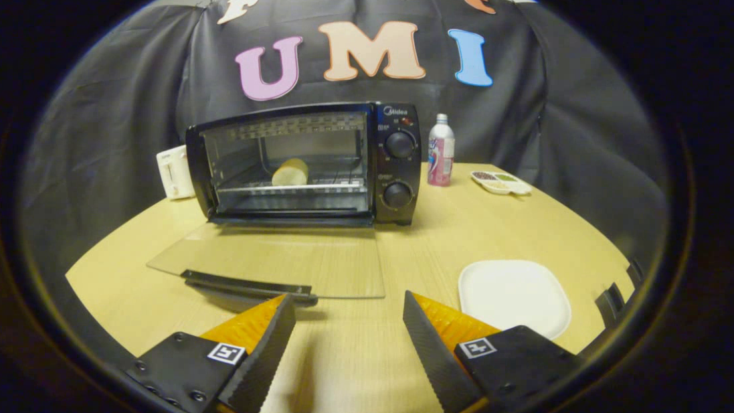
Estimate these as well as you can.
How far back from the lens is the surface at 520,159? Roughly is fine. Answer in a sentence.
The surface at 520,159 lies at roughly 79cm from the camera.

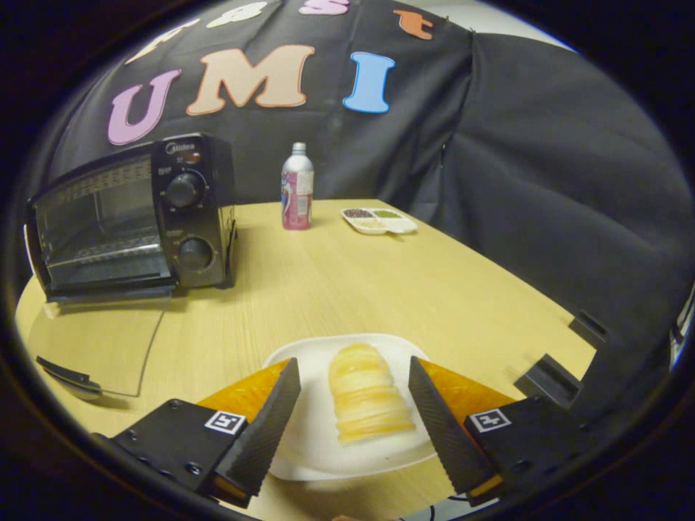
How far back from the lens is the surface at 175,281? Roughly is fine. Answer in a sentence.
The surface at 175,281 lies at roughly 23cm from the camera.

